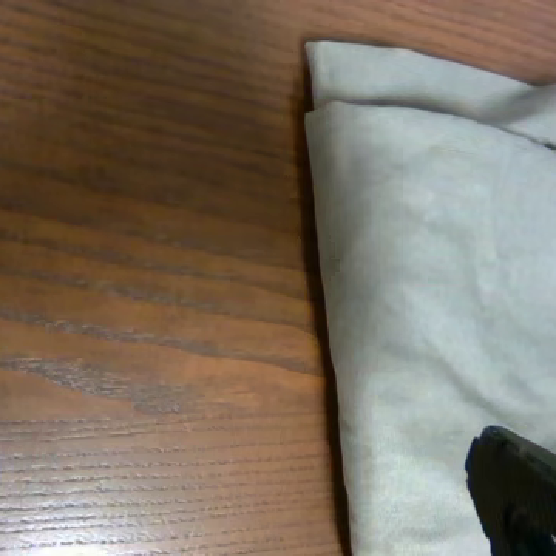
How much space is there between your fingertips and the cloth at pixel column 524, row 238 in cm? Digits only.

18.6

